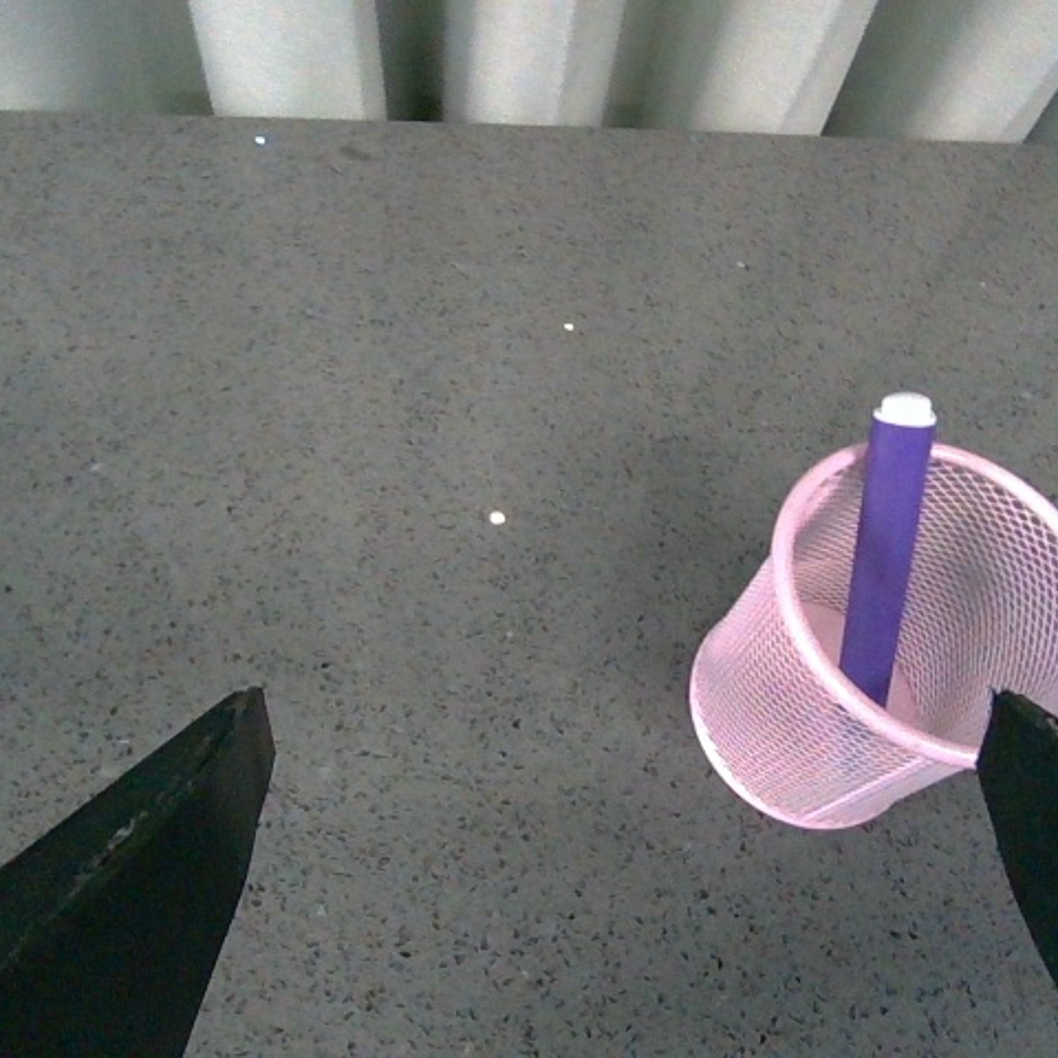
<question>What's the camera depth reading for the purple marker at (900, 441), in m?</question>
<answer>0.214</answer>
